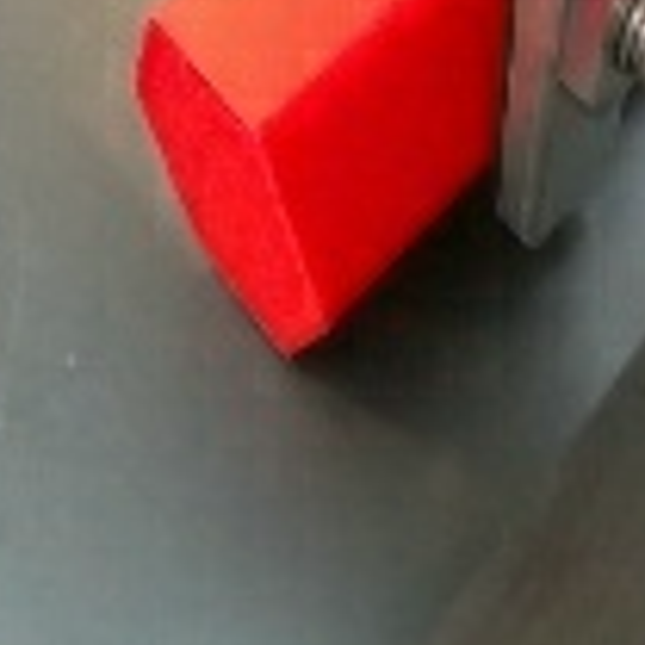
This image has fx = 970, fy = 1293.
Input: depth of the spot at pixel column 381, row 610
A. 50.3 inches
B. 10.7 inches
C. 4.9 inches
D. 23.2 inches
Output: C.
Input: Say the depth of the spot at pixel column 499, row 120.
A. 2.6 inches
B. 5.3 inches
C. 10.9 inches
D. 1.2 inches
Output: B.
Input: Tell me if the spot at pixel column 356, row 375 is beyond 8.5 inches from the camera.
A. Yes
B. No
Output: B.
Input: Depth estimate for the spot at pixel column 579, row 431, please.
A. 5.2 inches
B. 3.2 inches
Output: A.
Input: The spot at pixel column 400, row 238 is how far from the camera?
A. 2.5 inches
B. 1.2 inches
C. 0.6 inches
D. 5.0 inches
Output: D.
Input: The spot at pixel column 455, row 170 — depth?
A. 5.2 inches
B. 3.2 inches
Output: A.
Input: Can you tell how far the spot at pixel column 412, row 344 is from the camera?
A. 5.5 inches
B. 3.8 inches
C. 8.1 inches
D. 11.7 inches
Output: A.
